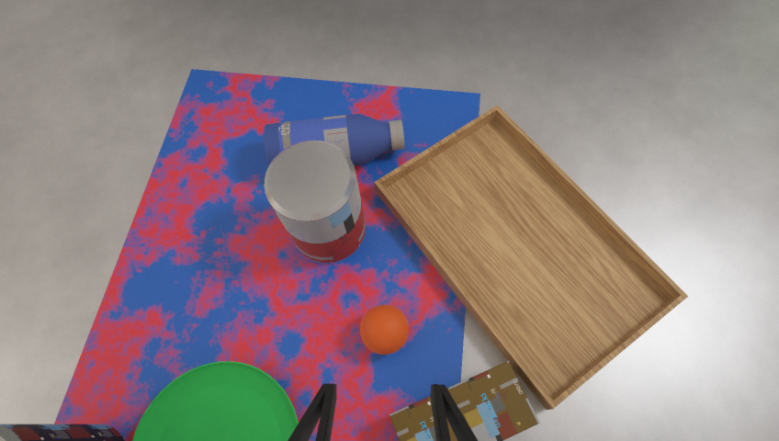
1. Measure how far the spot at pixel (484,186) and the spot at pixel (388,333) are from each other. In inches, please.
7.4 inches
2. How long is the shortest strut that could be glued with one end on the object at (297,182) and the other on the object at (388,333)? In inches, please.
2.4 inches
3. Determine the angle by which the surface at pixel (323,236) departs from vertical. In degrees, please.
0°
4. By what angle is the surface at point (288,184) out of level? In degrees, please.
0°
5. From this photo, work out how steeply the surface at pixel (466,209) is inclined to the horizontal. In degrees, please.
0°
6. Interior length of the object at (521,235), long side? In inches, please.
9.8 inches
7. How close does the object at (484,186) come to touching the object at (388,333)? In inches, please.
2.1 inches
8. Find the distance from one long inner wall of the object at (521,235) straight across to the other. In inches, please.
6.0 inches
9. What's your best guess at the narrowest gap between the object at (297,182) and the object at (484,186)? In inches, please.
1.0 inches
